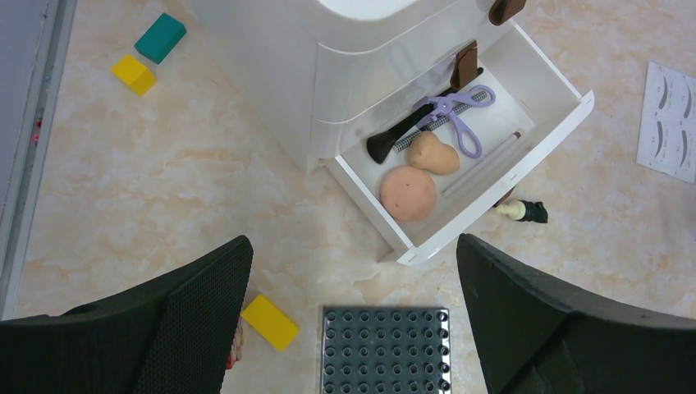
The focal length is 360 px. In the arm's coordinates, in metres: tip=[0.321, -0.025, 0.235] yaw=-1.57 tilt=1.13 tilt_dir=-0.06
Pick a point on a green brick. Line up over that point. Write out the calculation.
Green brick: pixel (155, 44)
Going straight down, the gripper lands at: (323, 271)
Offset right in the image ≈ -0.182 m
Offset up in the image ≈ 0.225 m
Image right, in the arm's axes = (cos(yaw), sin(yaw)) = (cos(-1.57), sin(-1.57)) = (0.001, -1.000)
Image up, in the arm's axes = (-sin(yaw), cos(yaw)) = (1.000, 0.001)
Move = offset right · image right + offset up · image up = -0.182 · (0.001, -1.000) + 0.225 · (1.000, 0.001) = (0.225, 0.182) m
New position = tip + move = (0.321, -0.025) + (0.225, 0.182) = (0.546, 0.157) m
Distance to move = √(0.225² + 0.182²) = 0.289 m
Lined up before the move (within 0.02 m)? 0.289 ≥ 0.02, so no
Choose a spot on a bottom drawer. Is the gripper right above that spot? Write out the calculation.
Bottom drawer: pixel (540, 107)
Going straight down, the gripper lands at: (323, 271)
Offset right in the image ≈ 0.234 m
Offset up in the image ≈ 0.180 m
Image right, in the arm's axes = (cos(yaw), sin(yaw)) = (cos(-1.57), sin(-1.57)) = (0.001, -1.000)
Image up, in the arm's axes = (-sin(yaw), cos(yaw)) = (1.000, 0.001)
Move = offset right · image right + offset up · image up = 0.234 · (0.001, -1.000) + 0.180 · (1.000, 0.001) = (0.180, -0.234) m
New position = tip + move = (0.321, -0.025) + (0.180, -0.234) = (0.501, -0.259) m
Distance to move = √(0.180² + (-0.234)²) = 0.295 m
Lined up (within 0.02 m)? 0.295 ≥ 0.02, so no
